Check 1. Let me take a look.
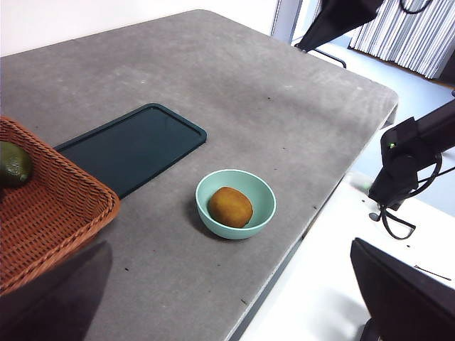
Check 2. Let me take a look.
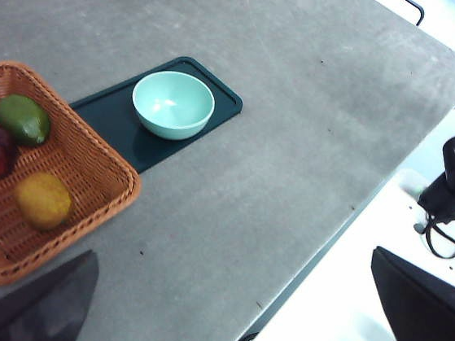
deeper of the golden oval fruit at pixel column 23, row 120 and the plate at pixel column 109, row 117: the plate
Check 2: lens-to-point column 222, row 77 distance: 689 mm
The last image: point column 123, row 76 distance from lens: 642 mm
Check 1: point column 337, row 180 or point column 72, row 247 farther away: point column 337, row 180
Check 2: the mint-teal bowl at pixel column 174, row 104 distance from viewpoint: 607 mm
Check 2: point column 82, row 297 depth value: 111 mm
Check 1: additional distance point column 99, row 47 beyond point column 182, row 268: 424 mm
